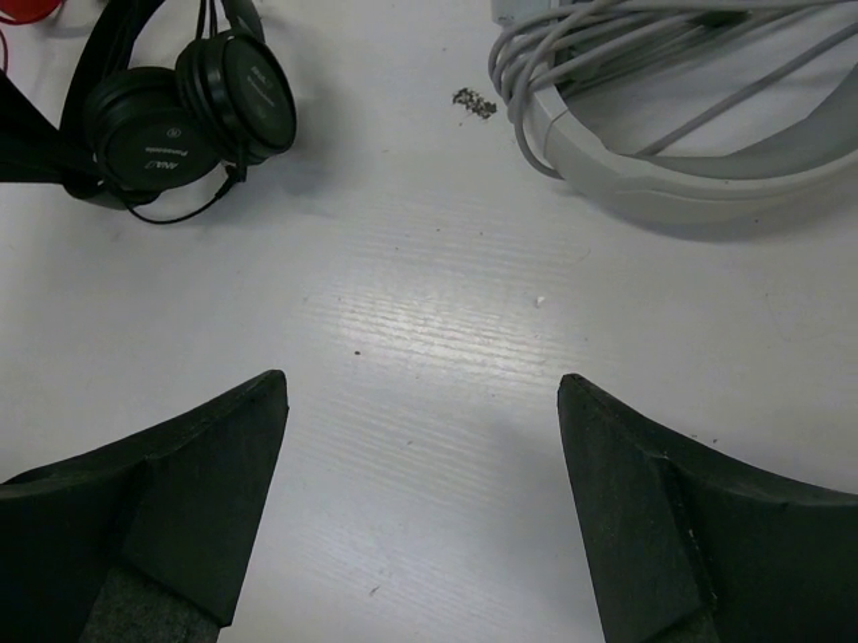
What's the distance from my viewpoint to the round earcup near (150, 146) (inches)? Tell me briefly.
Answer:
11.0 inches.
The round earcup near (150, 146) width (inches)? Tell me briefly.
Answer:
Close to 2.2 inches.
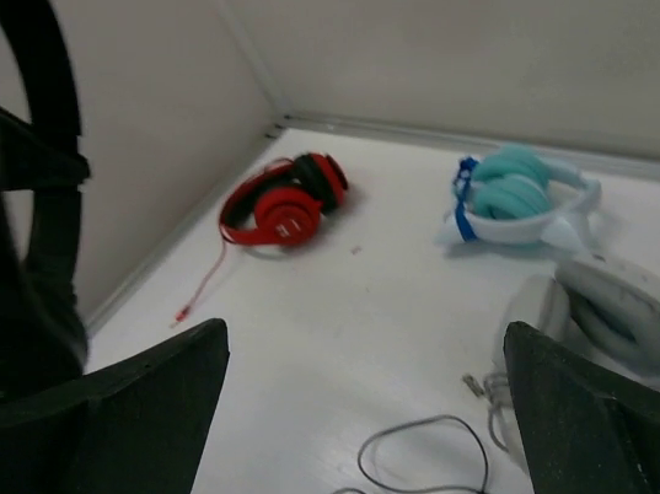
What's the distance from my viewpoint to the slim black headphones near (32, 333) (inches)? Tell me briefly.
Answer:
5.8 inches.
